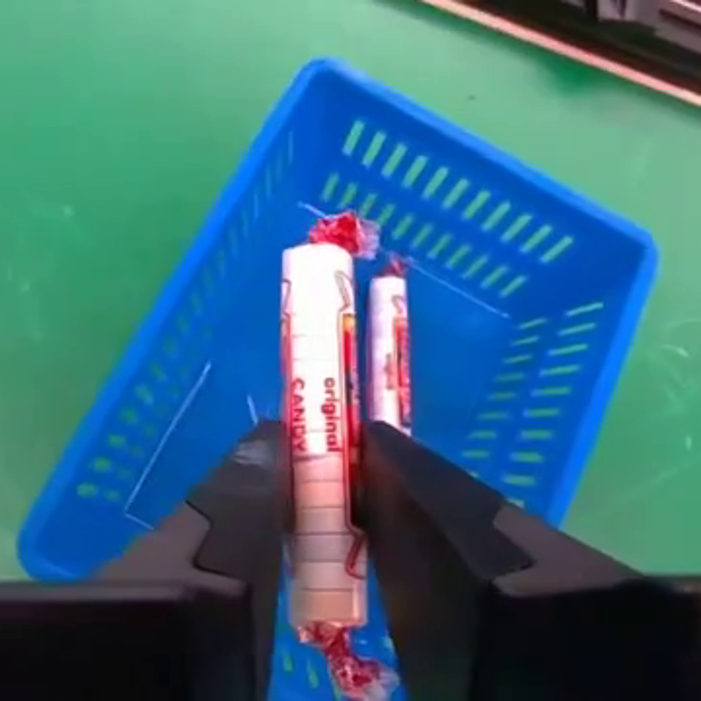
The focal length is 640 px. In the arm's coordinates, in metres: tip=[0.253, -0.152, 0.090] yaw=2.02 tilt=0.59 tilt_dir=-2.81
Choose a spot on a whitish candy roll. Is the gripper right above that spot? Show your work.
Whitish candy roll: pixel (314, 421)
Spot straight below the gripper: (338, 459)
Error right in the image ≈ -0.005 m
Error up in the image ≈ 0.006 m
Image right, in the arm's axes = (cos(yaw), sin(yaw)) = (cos(2.02), sin(2.02)) = (-0.434, 0.901)
Image up, in the arm's axes = (-sin(yaw), cos(yaw)) = (-0.901, -0.434)
Move = error right · image right + error up · image up = -0.005 · (-0.434, 0.901) + 0.006 · (-0.901, -0.434) = (-0.003, -0.007) m
Target = tip + move = (0.253, -0.152) + (-0.003, -0.007) = (0.250, -0.159) m
Length of the move = √((-0.003)² + (-0.007)²) = 0.008 m
Lined up (within 0.02 m)? 0.008 < 0.02, so yes
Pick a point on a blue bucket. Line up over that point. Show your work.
Blue bucket: pixel (201, 390)
Spot straight below the gripper: (338, 459)
Error right in the image ≈ -0.027 m
Error up in the image ≈ 0.029 m
Image right, in the arm's axes = (cos(yaw), sin(yaw)) = (cos(2.02), sin(2.02)) = (-0.434, 0.901)
Image up, in the arm's axes = (-sin(yaw), cos(yaw)) = (-0.901, -0.434)
Move = error right · image right + error up · image up = -0.027 · (-0.434, 0.901) + 0.029 · (-0.901, -0.434) = (-0.014, -0.037) m
Target = tip + move = (0.253, -0.152) + (-0.014, -0.037) = (0.239, -0.189) m
Length of the move = √((-0.014)² + (-0.037)²) = 0.040 m
Already lined up (within 0.02 m)? 0.040 ≥ 0.02, so no
